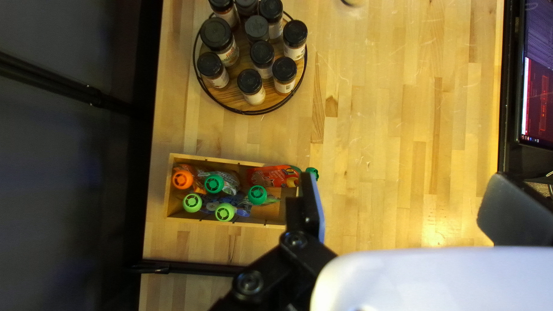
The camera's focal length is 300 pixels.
Longest side of the jar @ (216, 34) — how long?
=> 9.2 centimetres
would the jar @ (216, 34) be more than 10 centimetres across
(yes/no)
=> no
Now determine: the jar @ (216, 34) or the round wooden tray @ (229, 98), which is farther from the camera?
=> the round wooden tray
